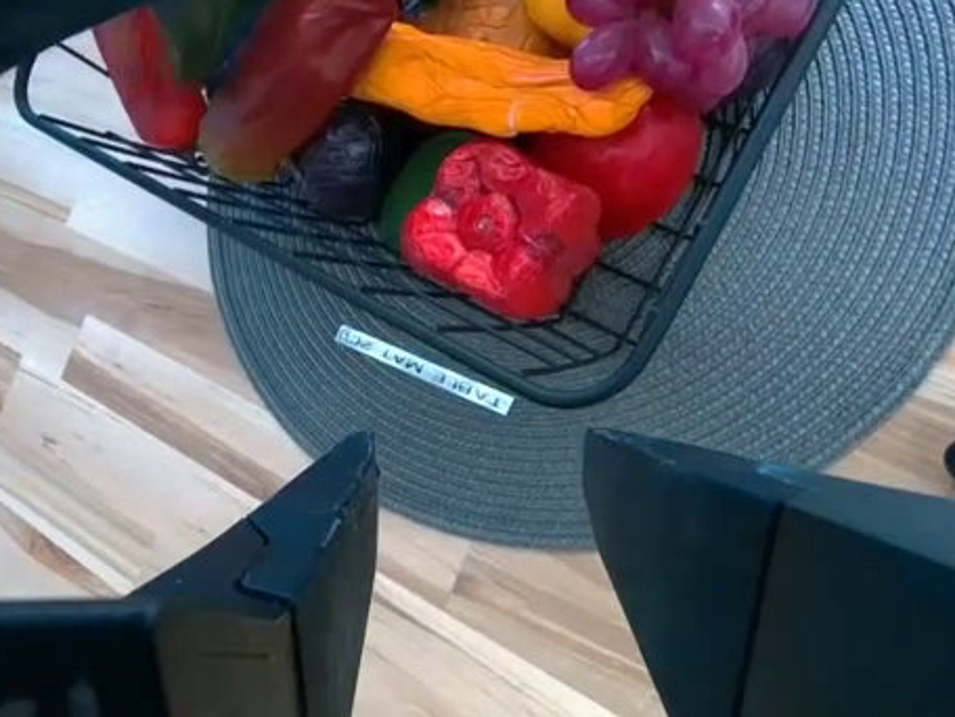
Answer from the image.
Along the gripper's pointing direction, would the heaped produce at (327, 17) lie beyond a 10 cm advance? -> yes
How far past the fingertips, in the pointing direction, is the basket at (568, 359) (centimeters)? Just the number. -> 19
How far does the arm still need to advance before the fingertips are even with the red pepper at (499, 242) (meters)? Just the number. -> 0.15
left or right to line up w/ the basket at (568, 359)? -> right
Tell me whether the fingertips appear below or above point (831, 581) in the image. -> above
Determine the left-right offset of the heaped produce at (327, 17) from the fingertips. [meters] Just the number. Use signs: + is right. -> -0.05
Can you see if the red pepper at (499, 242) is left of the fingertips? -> no
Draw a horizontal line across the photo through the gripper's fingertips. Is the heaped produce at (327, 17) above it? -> yes
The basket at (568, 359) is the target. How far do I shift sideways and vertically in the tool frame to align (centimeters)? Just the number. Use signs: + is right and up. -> 5, -6
